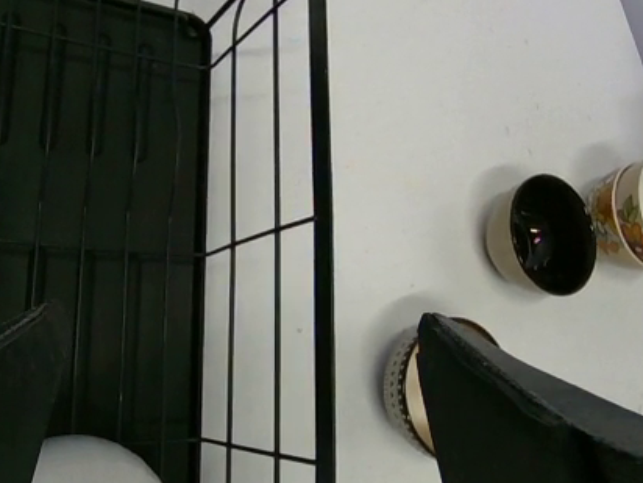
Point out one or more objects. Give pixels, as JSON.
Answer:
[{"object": "rack wall", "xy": [314, 185]}]

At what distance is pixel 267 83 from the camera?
0.512 m

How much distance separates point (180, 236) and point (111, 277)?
5.5cm

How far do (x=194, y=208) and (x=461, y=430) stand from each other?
0.333 meters

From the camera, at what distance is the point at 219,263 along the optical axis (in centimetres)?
45.6

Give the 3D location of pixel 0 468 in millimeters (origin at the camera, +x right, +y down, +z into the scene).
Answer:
(-59, 42, 107)

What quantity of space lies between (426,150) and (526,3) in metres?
0.259

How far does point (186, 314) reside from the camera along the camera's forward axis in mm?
409

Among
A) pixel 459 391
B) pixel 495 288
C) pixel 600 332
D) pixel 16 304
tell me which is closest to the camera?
pixel 459 391

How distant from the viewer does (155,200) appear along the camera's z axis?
414 millimetres

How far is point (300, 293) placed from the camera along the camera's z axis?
49.0 cm

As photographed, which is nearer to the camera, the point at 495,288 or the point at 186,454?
the point at 186,454

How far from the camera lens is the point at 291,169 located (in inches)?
19.99

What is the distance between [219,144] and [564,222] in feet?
1.142

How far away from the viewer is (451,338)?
5.06 inches

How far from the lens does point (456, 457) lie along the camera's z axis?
0.123 m

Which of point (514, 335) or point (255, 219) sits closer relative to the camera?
point (255, 219)

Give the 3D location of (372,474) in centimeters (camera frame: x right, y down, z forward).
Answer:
(4.0, 18.7, 49.3)
